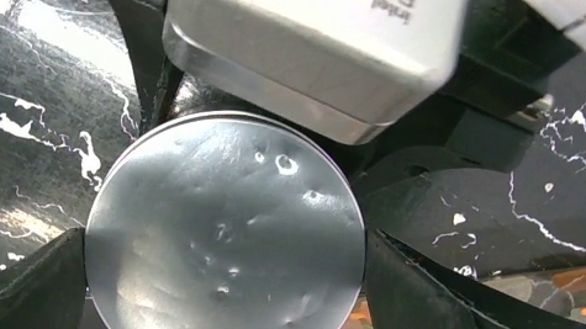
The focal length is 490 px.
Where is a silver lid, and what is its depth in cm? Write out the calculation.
Pixel: (225, 244)
Edges: (85, 248), (364, 248)
Apparent size = 364 - 85 = 279 px
True size: about 8.1 cm
Distance = focal length * true size / apparent size = 490 * 8.1 / 279 = 14.2 cm
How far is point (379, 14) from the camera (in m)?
0.064
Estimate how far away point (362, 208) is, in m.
0.246
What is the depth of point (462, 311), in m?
0.085
